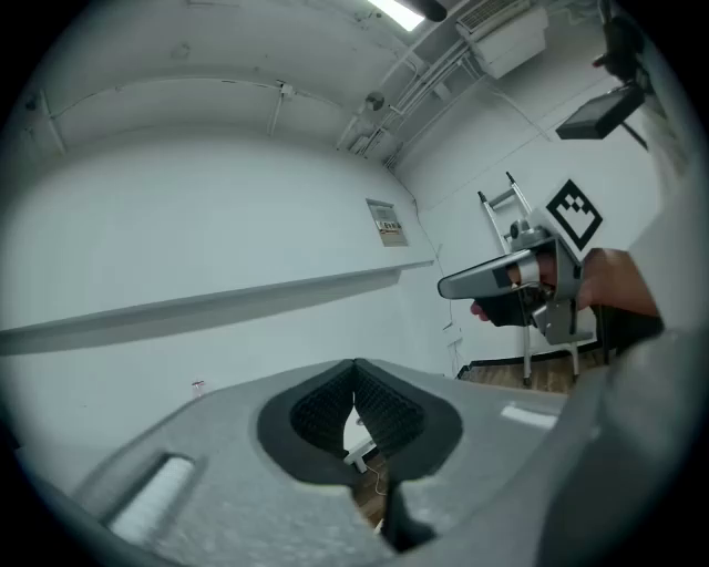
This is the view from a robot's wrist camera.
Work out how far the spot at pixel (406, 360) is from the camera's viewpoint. 135.4cm.
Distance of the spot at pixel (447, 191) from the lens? 170.0cm.
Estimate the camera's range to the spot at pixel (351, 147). 175.3cm.
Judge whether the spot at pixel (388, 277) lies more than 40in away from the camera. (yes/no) Yes.
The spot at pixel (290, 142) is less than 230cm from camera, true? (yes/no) Yes.
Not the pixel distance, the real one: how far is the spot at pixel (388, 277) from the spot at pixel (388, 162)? 181.8cm.
